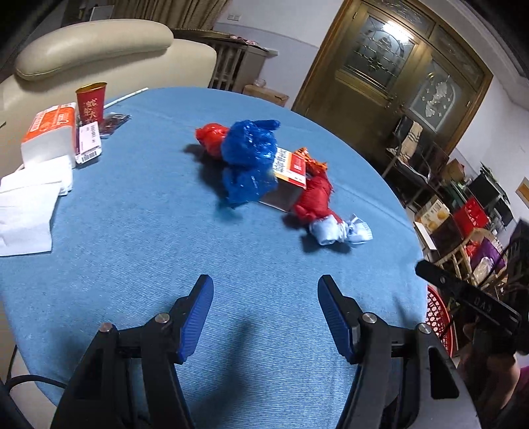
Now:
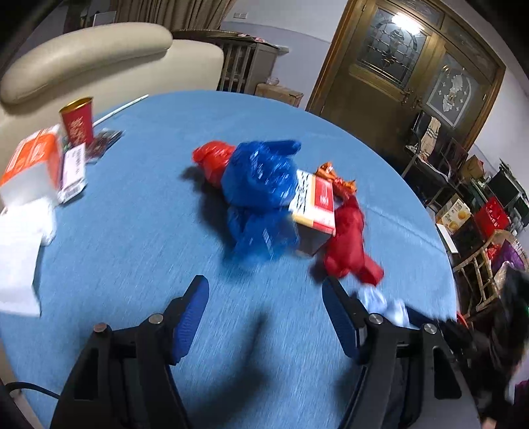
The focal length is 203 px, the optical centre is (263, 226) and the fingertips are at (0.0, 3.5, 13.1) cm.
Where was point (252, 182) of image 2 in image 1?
[244, 146]
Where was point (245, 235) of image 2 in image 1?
[236, 184]
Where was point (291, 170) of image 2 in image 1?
[272, 140]
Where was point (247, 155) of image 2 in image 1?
[240, 128]
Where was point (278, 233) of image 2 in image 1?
[263, 180]
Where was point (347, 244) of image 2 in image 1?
[314, 197]
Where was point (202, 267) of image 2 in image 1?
[201, 213]
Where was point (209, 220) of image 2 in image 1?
[207, 181]
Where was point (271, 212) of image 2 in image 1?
[257, 167]
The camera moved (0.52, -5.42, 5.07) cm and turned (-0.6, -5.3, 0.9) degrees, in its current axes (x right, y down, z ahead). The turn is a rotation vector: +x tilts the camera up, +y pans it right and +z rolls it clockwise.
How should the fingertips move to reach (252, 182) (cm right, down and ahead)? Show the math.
Same point in image 1: (244, 146)
Lens distortion: too large to triangulate
Estimated depth ≈ 15.8 cm
Right of the camera = (x − centre x) × depth / focal length = (252 − 263) × 15.8 / 203 = -0.9 cm
Down from the camera = (y − centre y) × depth / focal length = (182 − 226) × 15.8 / 203 = -3.4 cm
From the fingertips = (right, down, depth) − fingertips = (-0.9, -3.4, 15.8) − (0.0, 3.5, 13.1) = (-0.9, -6.9, 2.7) cm
Between the fingers? no
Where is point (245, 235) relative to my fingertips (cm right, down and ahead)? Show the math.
Same point in image 1: (236, 184)
Lens distortion: small
Without the rotation = (236, 184) rotated by (0.6, 5.3, -0.9) degrees = (254, 182)
Shift in y = 182 − 235 = -53 px
Pixels from centre = 182 − 226 = -44 px
Depth = (focal length × move down − pixels from centre × move ahead) / shift = (203 × (-5.42) − (-44) × 5.07) / (-53) = (-1100.26 − (-223.08)) / (-53) = -877.18 / (-53) = 16.6 cm
Right of the camera = (x − centre x) × depth / focal length = (245 − 263) × 16.6 / 203 = -1.5 cm
Down from the camera = (y − centre y) × depth / focal length = (235 − 226) × 16.6 / 203 = 0.7 cm
From the fingertips = (right, down, depth) − fingertips = (-1.5, 0.7, 16.6) − (0.0, 3.5, 13.1) = (-1.5, -2.8, 3.5) cm
Between the fingers? no
